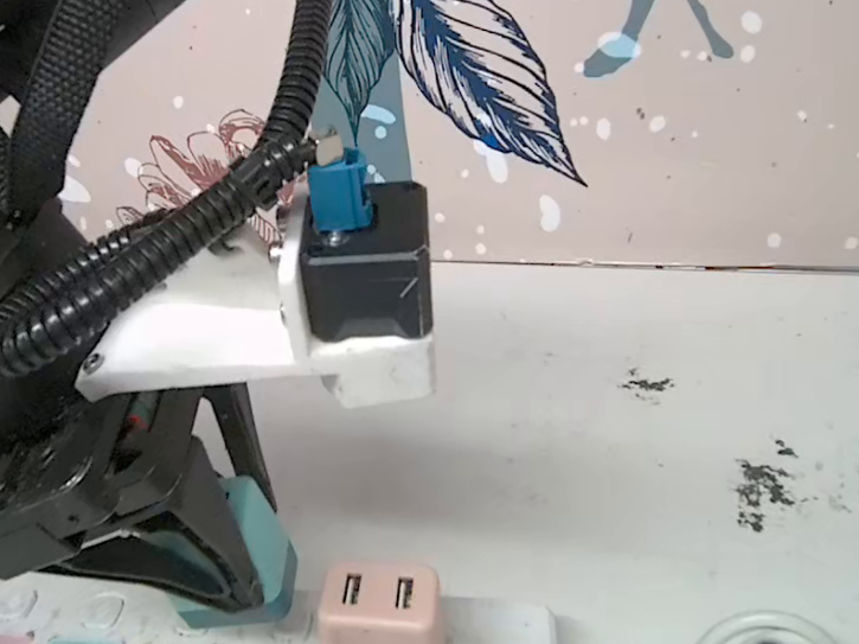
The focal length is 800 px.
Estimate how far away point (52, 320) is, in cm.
17.0
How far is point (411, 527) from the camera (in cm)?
40.1
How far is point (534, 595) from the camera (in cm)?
35.5
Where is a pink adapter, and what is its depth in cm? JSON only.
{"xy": [383, 641], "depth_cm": 26.2}
